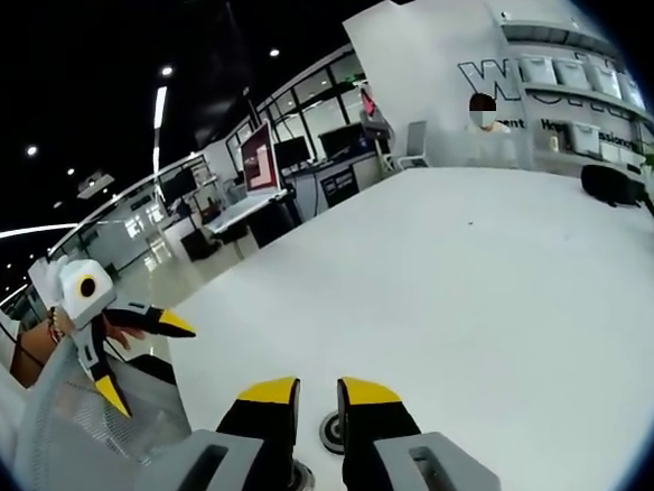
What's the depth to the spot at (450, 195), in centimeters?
Around 61.7 cm.
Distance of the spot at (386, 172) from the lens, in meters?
Around 2.380 m.
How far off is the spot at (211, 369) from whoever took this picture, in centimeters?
Around 27.9 cm.
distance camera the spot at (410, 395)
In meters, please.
Around 0.182 m.
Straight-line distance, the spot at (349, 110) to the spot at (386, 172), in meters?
Around 1.551 m.
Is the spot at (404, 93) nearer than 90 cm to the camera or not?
No.
